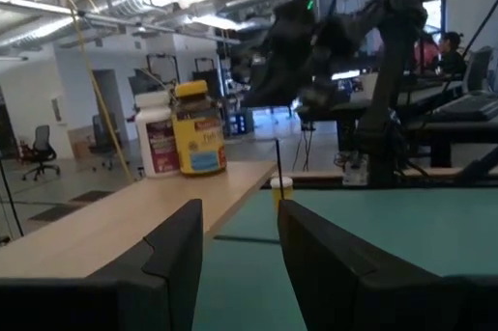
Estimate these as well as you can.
Straight-line range from the fingertips to the white headache bottle: 14.9 inches.
